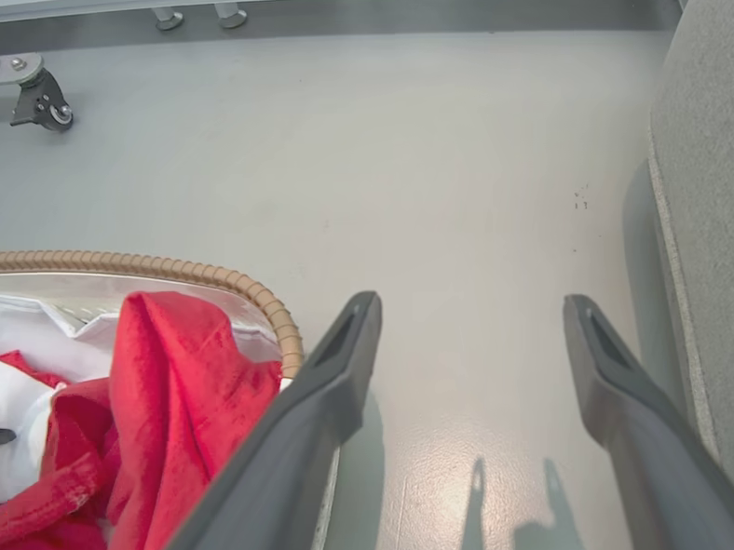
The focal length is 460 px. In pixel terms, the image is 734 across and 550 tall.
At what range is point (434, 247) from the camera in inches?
16.30

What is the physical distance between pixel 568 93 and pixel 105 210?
1.668 feet

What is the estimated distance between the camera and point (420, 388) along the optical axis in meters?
0.358

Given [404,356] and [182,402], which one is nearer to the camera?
[182,402]

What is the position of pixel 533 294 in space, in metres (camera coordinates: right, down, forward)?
(0.140, 0.017, 0.370)

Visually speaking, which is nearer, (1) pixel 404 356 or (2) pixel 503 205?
(1) pixel 404 356

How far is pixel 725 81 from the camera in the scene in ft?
0.594

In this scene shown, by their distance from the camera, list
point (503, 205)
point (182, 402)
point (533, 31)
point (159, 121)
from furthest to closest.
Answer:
1. point (159, 121)
2. point (533, 31)
3. point (503, 205)
4. point (182, 402)

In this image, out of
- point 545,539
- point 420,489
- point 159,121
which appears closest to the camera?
point 545,539

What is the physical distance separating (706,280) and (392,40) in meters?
0.494

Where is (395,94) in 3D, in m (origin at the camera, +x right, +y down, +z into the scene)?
(0.033, -0.206, 0.521)

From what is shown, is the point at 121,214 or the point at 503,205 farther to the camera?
the point at 121,214

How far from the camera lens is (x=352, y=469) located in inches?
13.46

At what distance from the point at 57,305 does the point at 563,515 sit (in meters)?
0.362

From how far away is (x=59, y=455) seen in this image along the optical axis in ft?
0.809

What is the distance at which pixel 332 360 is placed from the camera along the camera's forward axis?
0.089 metres

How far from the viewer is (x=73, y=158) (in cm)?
58.5

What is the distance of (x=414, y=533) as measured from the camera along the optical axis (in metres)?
0.313

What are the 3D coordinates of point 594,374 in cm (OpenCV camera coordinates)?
(4.2, 1.9, 7.8)

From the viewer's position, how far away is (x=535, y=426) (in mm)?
322

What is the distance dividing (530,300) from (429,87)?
0.938ft

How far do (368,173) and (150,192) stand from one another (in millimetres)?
235

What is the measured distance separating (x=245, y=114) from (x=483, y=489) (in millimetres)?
469
